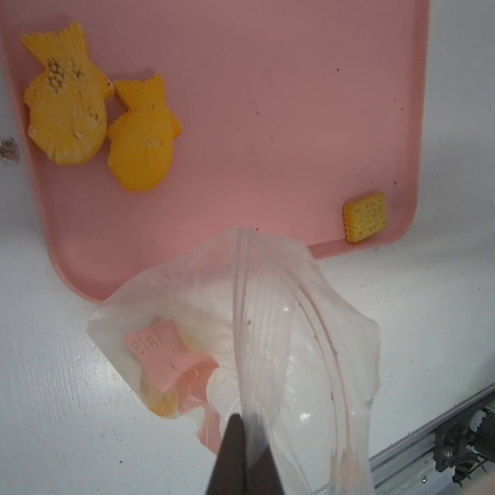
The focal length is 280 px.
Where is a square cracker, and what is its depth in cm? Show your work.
Pixel: (365, 217)
Edge pixels: (361, 195), (369, 237)
Span in pixels = √((369 - 361)² + (237 - 195)²) = 43 px
True span ≈ 3.7 cm
Depth = focal length × true span / span in pixels = 280 × 3.7 / 43 = 24.1 cm
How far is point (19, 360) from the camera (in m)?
0.165
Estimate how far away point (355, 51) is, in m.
0.225
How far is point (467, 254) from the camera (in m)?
0.359
